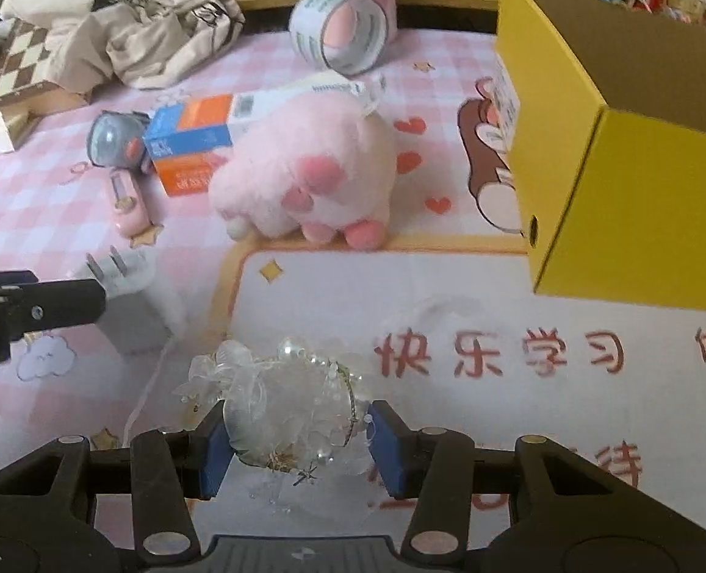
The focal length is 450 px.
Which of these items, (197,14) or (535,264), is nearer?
(535,264)

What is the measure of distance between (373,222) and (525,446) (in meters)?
0.17

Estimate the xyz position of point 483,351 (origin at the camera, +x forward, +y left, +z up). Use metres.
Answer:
(0.220, -0.065, -0.032)

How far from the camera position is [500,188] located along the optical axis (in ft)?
0.96

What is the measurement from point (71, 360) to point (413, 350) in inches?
7.46

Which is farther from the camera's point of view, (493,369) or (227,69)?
(227,69)

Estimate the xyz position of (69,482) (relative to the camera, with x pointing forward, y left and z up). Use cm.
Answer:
(6.1, 4.7, -3.4)

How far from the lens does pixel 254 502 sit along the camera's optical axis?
178 millimetres

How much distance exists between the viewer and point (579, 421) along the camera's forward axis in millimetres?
194

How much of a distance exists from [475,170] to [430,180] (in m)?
0.04

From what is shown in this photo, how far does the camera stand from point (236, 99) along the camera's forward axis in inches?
10.88

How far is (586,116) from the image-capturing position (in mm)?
160

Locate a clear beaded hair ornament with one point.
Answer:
(290, 406)

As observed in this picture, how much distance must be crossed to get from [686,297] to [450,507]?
0.24m

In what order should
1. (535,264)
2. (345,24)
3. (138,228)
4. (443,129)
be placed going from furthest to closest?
(345,24)
(443,129)
(138,228)
(535,264)

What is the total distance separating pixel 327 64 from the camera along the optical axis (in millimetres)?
362

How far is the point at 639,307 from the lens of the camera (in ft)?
0.76

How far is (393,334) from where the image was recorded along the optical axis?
0.746 feet
